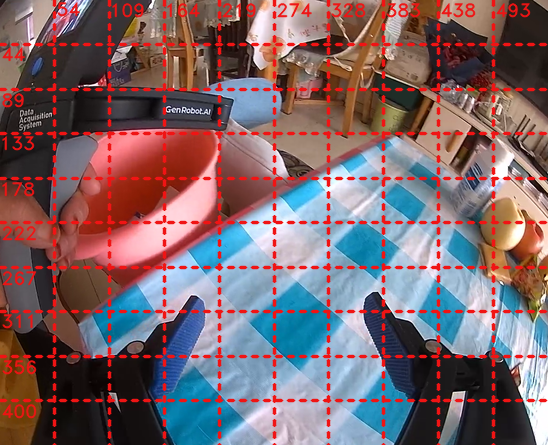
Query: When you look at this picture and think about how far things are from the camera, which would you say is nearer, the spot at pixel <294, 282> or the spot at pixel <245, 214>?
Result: The spot at pixel <294, 282>
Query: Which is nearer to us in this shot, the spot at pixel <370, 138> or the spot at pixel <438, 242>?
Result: The spot at pixel <438, 242>
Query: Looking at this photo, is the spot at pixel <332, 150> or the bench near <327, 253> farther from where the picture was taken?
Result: The spot at pixel <332, 150>
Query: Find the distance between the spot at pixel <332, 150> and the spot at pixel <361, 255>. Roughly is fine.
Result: 43 inches
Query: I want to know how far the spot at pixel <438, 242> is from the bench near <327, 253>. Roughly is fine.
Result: 6 inches
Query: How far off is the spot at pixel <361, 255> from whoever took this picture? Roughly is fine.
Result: 9 inches
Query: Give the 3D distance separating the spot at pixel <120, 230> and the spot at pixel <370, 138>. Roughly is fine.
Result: 59 inches
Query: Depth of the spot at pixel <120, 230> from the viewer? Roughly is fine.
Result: 6 inches
